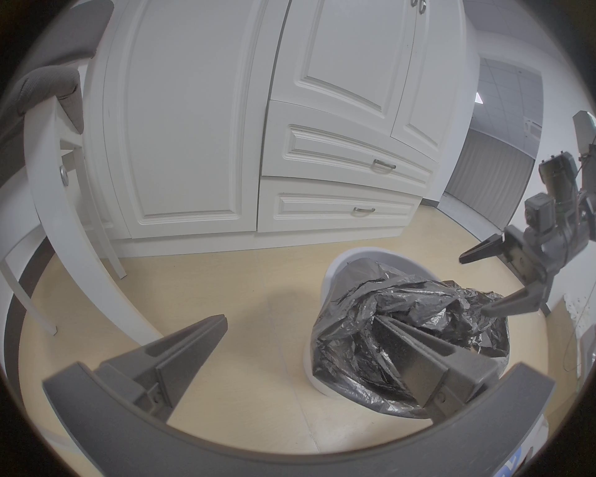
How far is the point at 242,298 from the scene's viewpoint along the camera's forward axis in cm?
39.5

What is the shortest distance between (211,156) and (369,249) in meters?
0.391

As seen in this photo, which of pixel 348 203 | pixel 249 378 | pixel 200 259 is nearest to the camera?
pixel 249 378

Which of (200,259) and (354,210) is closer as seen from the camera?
(200,259)

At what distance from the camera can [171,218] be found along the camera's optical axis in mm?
377

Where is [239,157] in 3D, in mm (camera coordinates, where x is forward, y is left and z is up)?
(349, 139, 196)

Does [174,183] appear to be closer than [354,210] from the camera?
Yes

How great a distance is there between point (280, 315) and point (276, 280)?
115mm

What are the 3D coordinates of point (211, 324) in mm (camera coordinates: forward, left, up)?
(74, 46, -47)

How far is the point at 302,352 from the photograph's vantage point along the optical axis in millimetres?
312

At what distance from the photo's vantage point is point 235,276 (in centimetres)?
44.7

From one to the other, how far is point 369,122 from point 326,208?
0.996 ft

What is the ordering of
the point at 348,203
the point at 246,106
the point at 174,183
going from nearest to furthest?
1. the point at 246,106
2. the point at 174,183
3. the point at 348,203

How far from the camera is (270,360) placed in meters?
0.288

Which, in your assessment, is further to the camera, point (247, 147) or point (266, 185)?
point (266, 185)

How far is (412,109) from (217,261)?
0.839 meters

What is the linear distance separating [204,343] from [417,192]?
2.849ft

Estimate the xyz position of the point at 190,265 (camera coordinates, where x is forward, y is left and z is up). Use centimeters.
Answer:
(44.0, 33.1, -8.4)

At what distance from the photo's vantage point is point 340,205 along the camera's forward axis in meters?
0.546

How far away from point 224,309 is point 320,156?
0.471 metres

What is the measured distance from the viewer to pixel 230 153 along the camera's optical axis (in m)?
0.336

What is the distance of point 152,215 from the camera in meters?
0.348

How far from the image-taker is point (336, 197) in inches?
20.41
